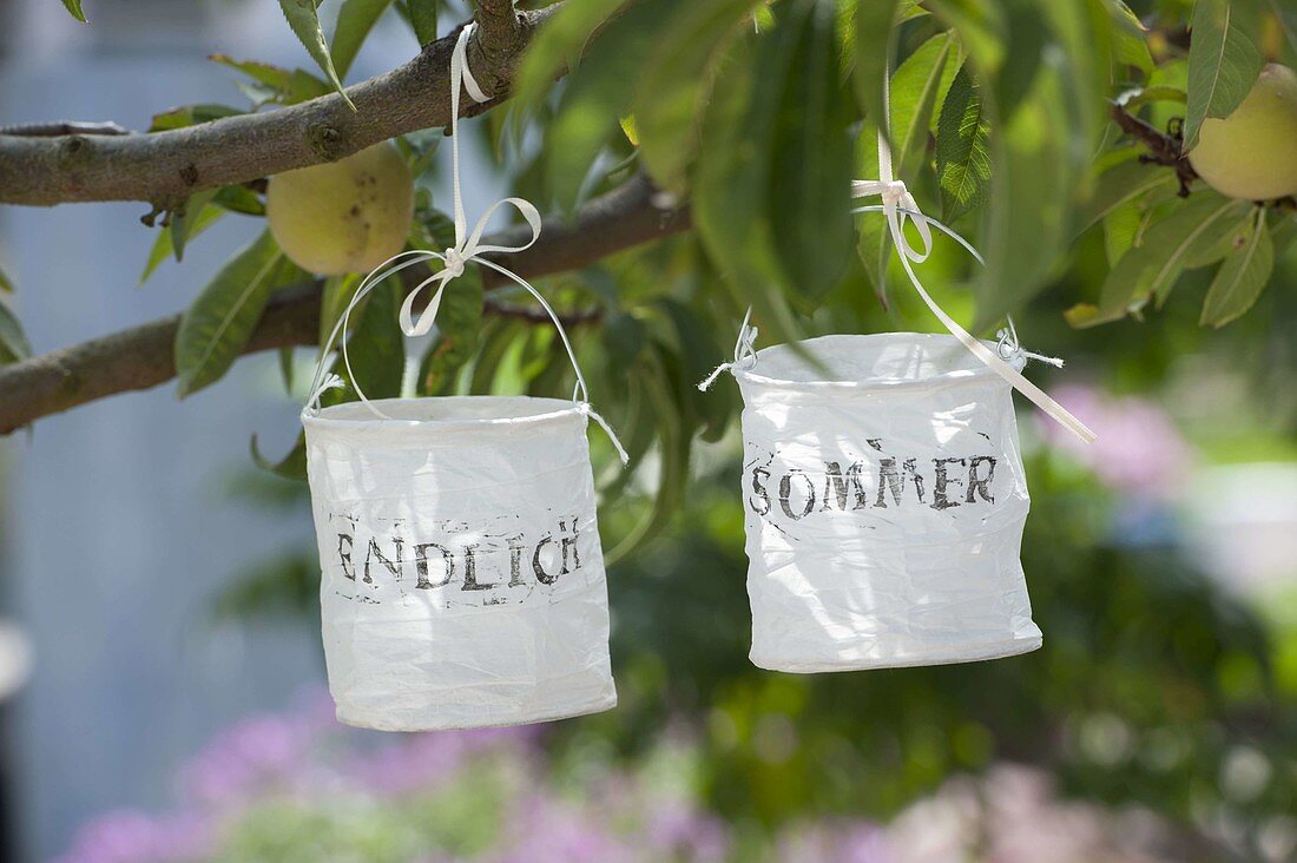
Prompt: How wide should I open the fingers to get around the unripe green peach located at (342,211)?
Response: 1.9 inches

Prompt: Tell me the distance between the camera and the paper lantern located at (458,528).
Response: 31.2 inches

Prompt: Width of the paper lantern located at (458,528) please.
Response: 4.0 inches

